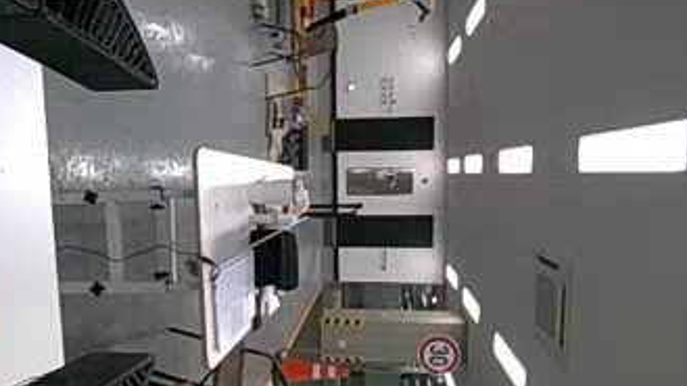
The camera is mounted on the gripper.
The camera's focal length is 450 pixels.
If the gripper were directly over the orange cone but should be over the round red-rimmed sign, which way should it shift to correct the error, left or right?
right
If I nudge the round red-rimmed sign away from the orange cone, which way does it travel in the photo, left or right?
right
